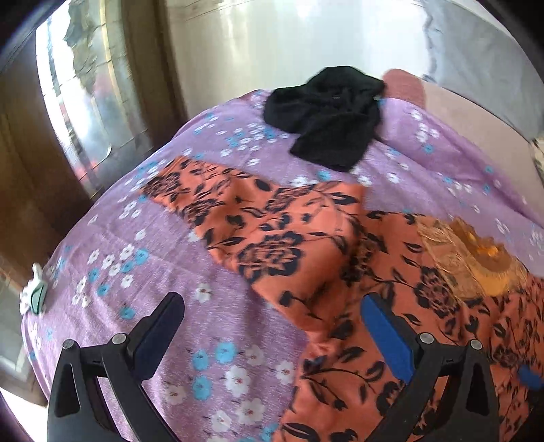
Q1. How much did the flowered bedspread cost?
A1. I can't tell from a photo.

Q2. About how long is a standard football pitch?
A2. Roughly 100 metres

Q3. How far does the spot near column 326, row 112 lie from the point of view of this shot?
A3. 12.6 inches.

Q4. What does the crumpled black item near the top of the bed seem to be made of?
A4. Fabric

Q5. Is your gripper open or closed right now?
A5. Open

